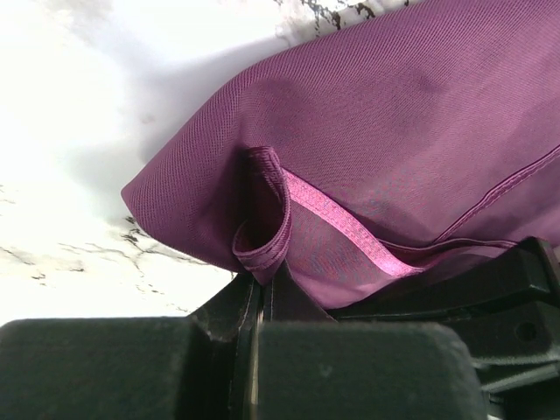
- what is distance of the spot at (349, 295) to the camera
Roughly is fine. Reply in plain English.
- 17 centimeters from the camera.
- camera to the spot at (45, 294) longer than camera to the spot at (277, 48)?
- yes
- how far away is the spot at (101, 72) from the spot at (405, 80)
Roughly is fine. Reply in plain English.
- 8 centimeters
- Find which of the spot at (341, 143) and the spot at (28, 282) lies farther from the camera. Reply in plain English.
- The spot at (28, 282), I'd say.
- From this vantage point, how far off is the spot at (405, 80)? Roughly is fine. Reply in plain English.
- 9 centimeters or so.
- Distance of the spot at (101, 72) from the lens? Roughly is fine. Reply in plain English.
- Maybe 8 centimeters.
